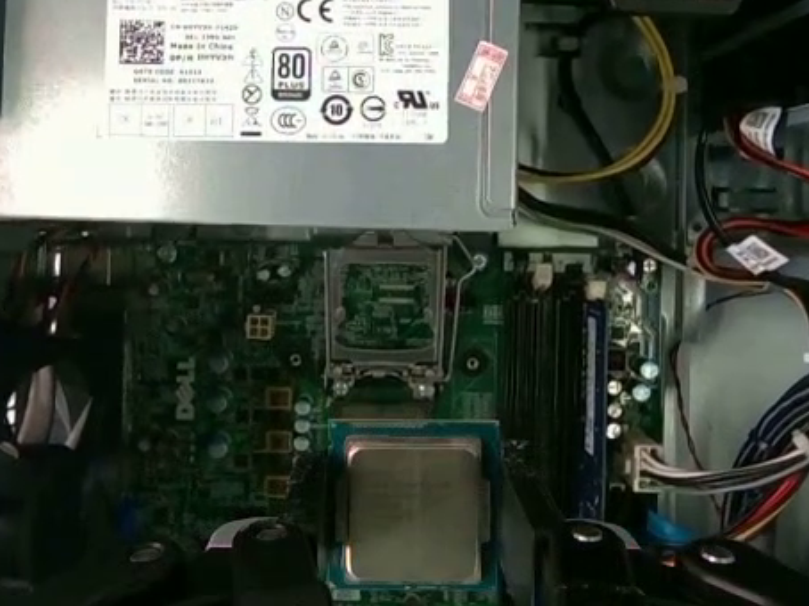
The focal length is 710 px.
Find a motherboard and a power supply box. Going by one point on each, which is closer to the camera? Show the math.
Motherboard: at (216, 375), depth ≈ 29.8 cm
Power supply box: at (252, 34), depth ≈ 15.9 cm
Compare the depths: 15.9 < 29.8
Closer: power supply box
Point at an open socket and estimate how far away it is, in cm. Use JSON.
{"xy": [387, 311], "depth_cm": 30.0}
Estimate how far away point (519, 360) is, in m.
0.296
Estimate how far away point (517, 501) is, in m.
0.130
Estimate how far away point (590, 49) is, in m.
0.314
